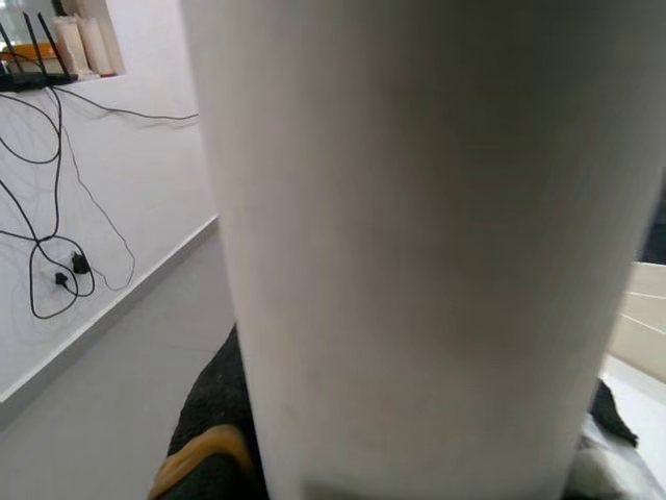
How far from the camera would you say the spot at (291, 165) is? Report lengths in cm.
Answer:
4.7
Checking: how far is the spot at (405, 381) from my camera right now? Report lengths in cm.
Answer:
5.2
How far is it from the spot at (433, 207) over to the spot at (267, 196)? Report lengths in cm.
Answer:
1.9
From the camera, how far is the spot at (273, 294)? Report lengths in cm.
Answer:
5.3
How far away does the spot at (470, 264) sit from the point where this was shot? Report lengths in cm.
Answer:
4.7
